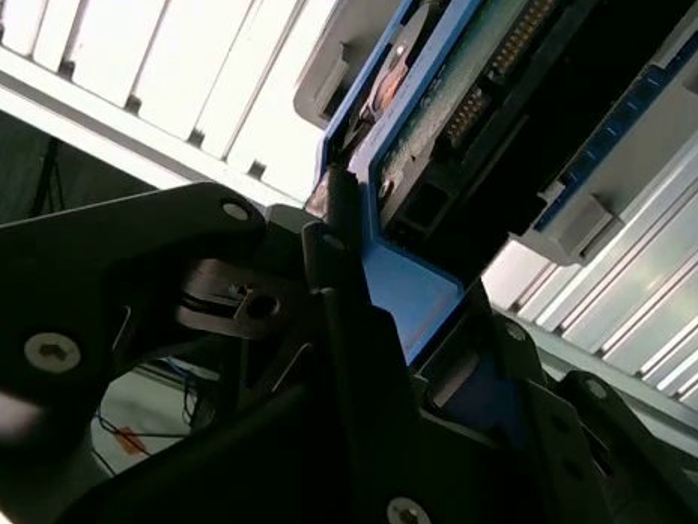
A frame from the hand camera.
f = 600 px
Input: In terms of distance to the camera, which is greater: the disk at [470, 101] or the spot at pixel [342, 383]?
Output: the disk at [470, 101]
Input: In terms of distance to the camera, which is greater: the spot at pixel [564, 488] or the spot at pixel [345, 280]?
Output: the spot at pixel [345, 280]
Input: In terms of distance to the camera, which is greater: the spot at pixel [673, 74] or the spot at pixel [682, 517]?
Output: the spot at pixel [673, 74]
